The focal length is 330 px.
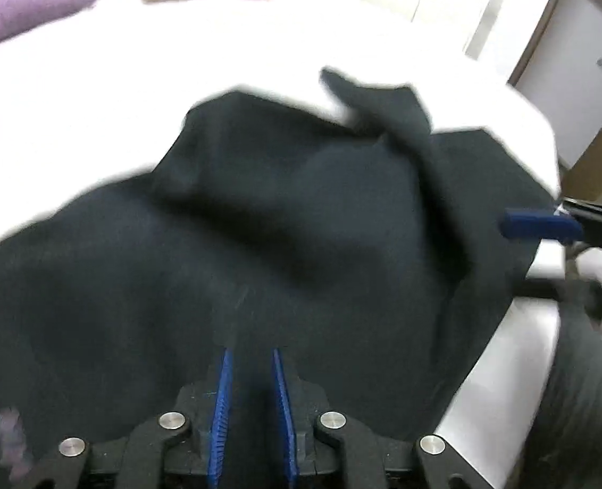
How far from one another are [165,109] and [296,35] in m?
0.46

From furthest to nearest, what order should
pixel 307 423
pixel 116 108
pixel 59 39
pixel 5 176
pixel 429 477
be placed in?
pixel 59 39
pixel 116 108
pixel 5 176
pixel 307 423
pixel 429 477

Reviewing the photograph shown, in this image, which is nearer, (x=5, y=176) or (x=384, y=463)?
(x=384, y=463)

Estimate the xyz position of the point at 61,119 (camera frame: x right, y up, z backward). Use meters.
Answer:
(-0.249, 0.145, -0.270)

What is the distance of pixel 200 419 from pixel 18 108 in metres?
0.43

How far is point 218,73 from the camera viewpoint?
0.41 metres

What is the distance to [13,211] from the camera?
188mm

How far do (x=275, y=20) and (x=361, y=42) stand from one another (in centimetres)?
21.8

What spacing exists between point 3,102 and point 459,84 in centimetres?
99.7

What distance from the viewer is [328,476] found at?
0.209 feet

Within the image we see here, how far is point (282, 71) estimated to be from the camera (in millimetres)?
461

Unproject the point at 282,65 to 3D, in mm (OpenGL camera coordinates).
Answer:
(-20, 290, -479)

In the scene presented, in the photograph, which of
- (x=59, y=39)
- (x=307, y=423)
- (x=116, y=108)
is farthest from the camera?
(x=59, y=39)

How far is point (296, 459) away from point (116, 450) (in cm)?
4.5

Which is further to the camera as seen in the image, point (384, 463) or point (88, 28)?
point (88, 28)

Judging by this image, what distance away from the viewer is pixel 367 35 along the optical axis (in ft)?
2.63

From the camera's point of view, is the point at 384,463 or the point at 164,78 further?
the point at 164,78

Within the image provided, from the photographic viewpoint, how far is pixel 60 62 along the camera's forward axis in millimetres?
357

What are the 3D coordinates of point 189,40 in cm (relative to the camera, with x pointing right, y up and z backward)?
(-17.9, 36.9, -48.0)

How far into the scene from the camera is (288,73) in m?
0.46

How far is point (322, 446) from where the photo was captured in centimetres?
7.2

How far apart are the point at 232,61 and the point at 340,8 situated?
2.864 feet

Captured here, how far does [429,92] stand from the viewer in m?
0.61
